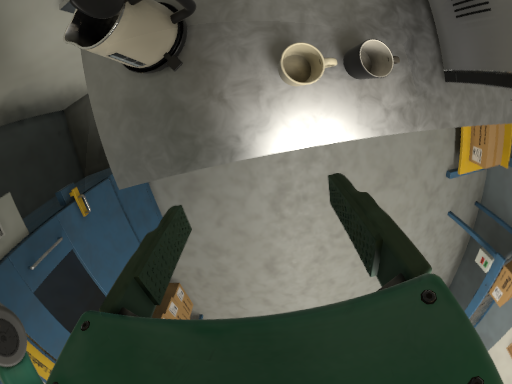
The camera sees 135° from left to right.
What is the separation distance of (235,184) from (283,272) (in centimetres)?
91.0

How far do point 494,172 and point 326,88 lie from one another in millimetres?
2376

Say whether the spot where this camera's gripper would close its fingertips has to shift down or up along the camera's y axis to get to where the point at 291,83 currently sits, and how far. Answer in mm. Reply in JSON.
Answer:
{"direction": "up", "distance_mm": 217}

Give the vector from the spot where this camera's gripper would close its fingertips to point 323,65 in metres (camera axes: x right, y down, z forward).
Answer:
(0.120, -0.232, 0.183)

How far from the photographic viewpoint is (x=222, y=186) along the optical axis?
1.492 m

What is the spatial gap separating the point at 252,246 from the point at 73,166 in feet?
5.442

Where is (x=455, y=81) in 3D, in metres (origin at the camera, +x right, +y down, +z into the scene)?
(0.506, -0.280, 0.334)

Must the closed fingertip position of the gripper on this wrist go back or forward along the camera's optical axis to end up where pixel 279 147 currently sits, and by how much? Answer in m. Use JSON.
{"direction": "forward", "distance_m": 0.344}

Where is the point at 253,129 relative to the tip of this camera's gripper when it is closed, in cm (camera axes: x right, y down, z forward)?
(-0.5, -14.8, 32.9)

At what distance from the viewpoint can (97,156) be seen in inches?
55.50

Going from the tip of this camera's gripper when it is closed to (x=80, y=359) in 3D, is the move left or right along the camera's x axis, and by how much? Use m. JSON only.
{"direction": "left", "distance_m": 0.047}

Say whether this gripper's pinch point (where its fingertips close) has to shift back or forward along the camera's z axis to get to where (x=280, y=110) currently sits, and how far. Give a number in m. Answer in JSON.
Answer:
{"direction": "forward", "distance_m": 0.309}

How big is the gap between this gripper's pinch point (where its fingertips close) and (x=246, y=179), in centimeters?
132.5

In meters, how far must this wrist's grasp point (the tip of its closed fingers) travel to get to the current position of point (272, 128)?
0.361

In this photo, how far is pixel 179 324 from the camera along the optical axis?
45 mm

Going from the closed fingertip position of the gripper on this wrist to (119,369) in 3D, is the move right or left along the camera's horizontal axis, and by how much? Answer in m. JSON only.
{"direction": "left", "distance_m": 0.032}

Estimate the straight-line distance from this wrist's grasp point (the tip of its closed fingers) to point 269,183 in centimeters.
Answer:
133.3

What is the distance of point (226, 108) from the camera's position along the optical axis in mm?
456

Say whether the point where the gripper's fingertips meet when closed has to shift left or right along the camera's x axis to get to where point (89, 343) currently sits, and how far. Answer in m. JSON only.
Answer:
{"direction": "left", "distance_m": 0.047}

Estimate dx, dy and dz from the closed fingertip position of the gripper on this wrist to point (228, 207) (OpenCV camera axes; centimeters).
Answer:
(-19.8, 10.3, 141.2)
